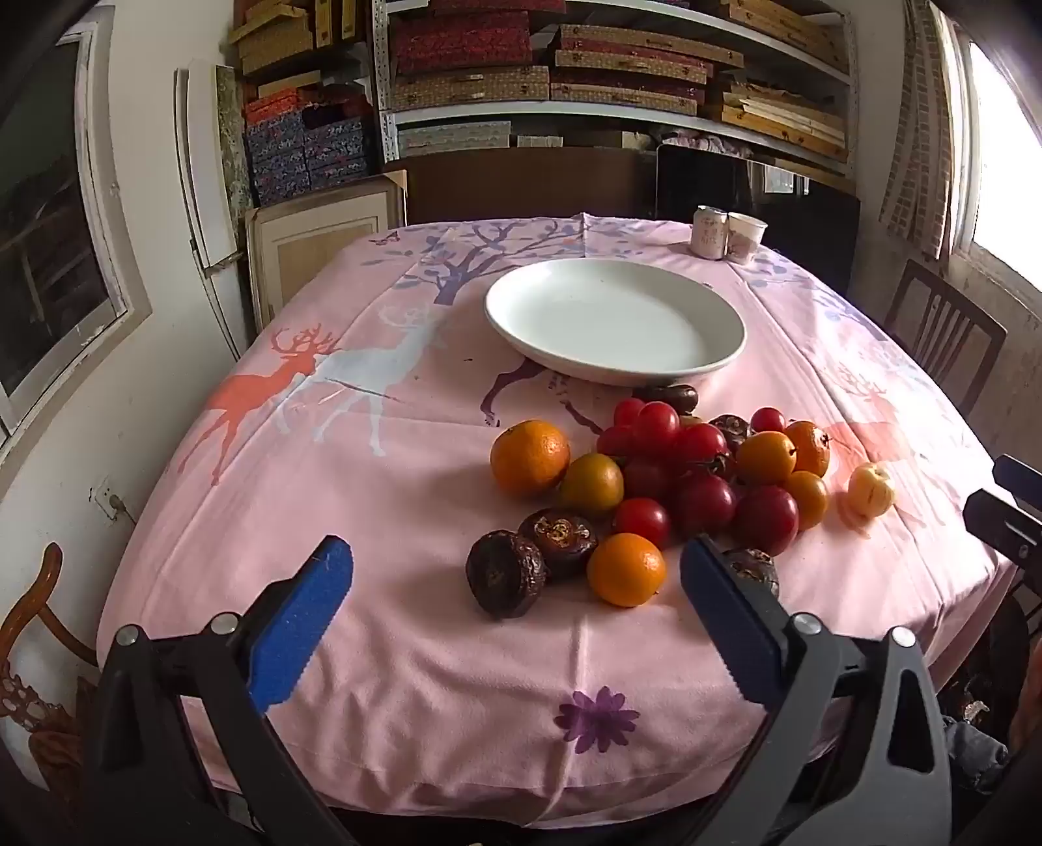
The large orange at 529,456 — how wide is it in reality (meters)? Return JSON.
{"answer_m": 0.047}
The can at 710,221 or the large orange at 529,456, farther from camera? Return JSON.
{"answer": "can"}
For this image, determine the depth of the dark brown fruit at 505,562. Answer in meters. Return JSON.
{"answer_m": 0.174}
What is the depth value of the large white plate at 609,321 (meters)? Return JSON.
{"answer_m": 0.401}
